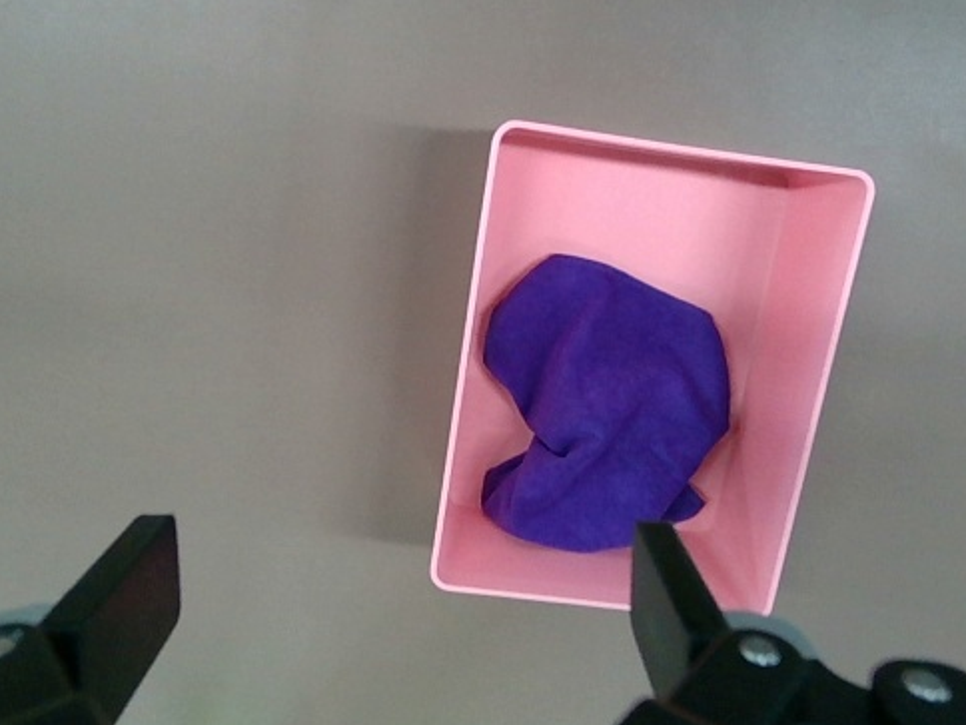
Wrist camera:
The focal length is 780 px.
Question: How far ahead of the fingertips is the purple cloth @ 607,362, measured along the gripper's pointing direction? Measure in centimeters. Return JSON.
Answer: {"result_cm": 40.4}

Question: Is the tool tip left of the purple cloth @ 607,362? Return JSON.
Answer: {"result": true}

